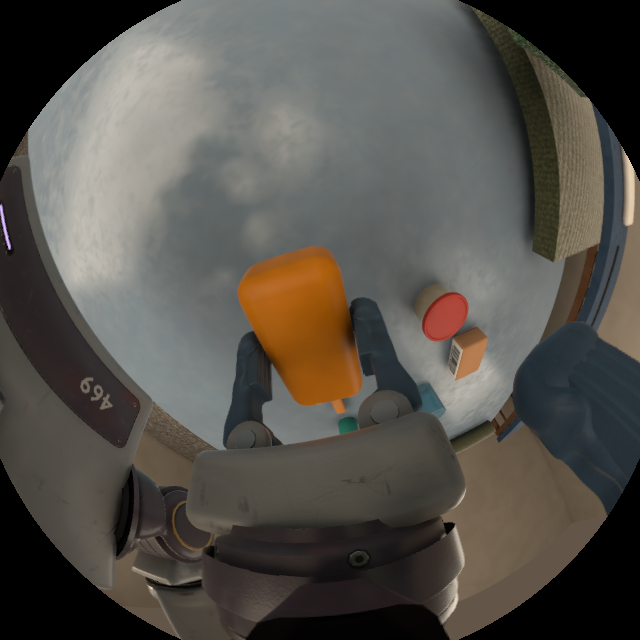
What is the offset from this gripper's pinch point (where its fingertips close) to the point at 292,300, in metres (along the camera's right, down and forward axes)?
(-0.005, -0.015, -0.034)

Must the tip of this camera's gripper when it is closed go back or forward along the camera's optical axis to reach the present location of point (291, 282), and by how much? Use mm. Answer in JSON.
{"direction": "back", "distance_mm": 37}

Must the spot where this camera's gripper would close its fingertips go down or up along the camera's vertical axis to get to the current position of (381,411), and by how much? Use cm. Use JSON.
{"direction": "down", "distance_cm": 2.2}

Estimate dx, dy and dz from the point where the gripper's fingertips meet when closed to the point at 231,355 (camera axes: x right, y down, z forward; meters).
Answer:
(-0.179, 0.068, 0.288)

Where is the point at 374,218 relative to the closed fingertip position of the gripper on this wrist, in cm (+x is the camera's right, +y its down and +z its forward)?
(9.1, -16.2, 16.6)

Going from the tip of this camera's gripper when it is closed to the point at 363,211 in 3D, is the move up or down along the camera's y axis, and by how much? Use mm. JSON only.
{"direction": "up", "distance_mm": 169}

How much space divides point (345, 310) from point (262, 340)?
43 millimetres

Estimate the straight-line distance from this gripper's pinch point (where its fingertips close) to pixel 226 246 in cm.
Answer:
24.7

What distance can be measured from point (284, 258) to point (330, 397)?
0.090 m

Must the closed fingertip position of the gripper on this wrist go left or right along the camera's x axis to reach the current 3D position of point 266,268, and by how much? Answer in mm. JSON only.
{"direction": "left", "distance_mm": 17}

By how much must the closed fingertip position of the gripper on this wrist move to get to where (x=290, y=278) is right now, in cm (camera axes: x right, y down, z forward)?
(-0.5, -2.4, -3.8)

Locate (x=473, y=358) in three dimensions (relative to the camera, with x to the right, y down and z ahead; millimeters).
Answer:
(392, 98, 431)

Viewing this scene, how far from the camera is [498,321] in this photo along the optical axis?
44.9 centimetres

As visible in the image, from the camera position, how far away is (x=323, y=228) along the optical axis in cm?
29.3

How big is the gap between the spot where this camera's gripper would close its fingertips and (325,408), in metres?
0.492

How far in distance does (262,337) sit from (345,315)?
42mm

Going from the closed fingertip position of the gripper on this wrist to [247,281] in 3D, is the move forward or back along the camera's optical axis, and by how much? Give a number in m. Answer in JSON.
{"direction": "back", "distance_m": 0.036}

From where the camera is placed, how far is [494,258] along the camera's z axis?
33.9cm

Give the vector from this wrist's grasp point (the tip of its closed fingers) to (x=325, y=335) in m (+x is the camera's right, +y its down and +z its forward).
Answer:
(0.010, 0.001, -0.022)

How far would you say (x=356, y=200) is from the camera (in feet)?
0.892
